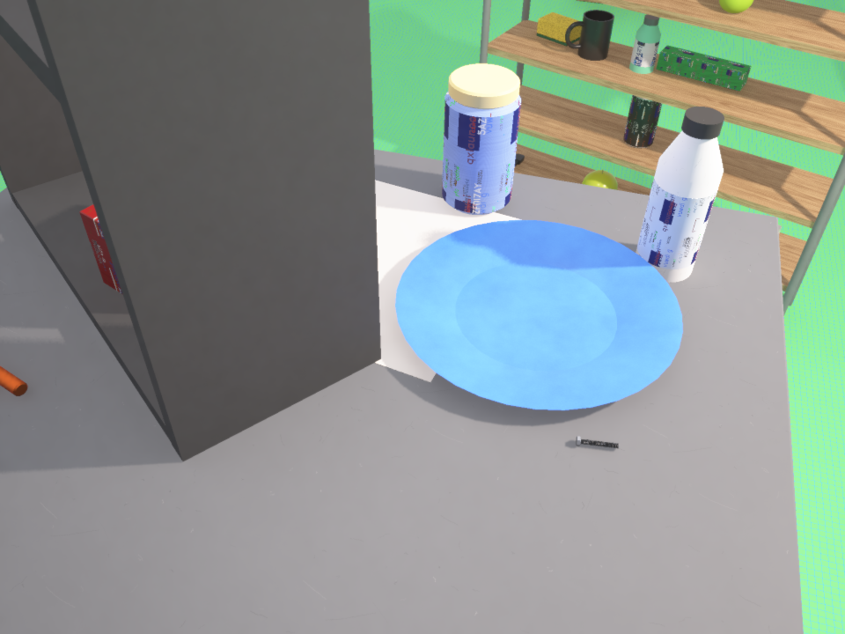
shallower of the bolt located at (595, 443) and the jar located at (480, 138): bolt
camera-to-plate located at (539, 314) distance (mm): 651
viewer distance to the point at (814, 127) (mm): 1476
